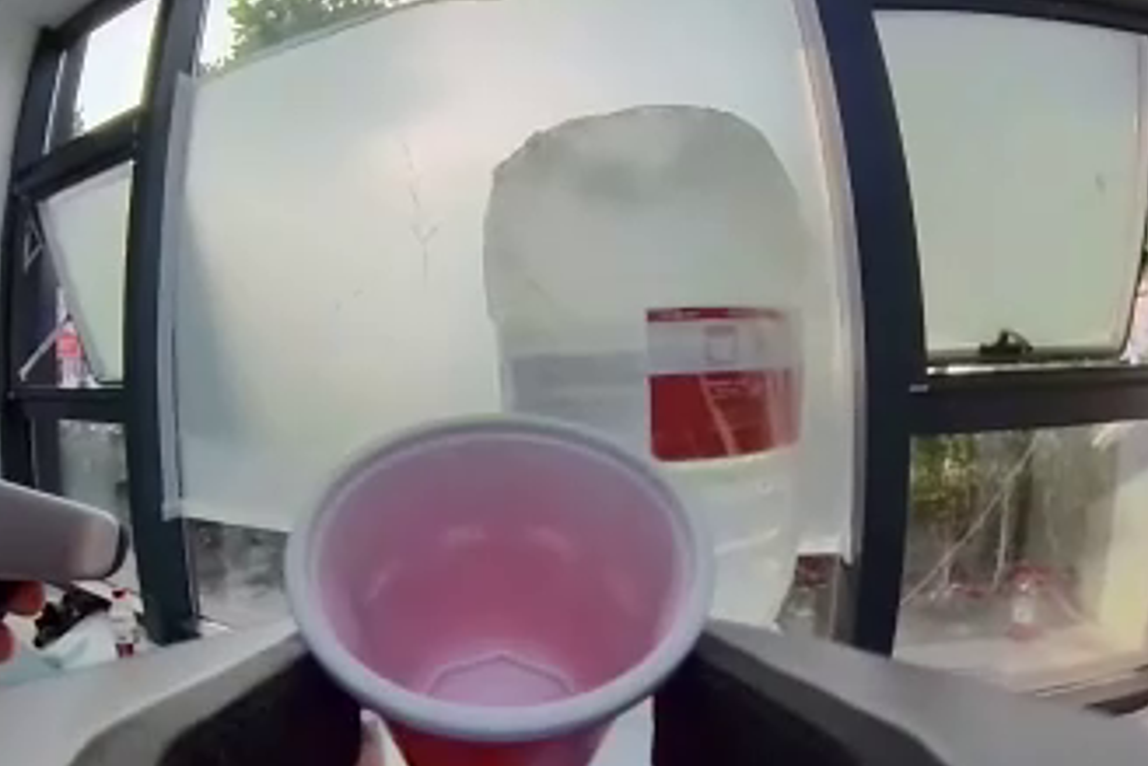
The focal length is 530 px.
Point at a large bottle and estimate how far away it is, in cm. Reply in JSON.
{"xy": [649, 260], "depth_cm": 33.4}
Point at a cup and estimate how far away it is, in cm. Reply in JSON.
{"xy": [498, 582], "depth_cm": 10.7}
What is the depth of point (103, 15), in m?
1.520
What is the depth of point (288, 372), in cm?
120.3
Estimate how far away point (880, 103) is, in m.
0.757
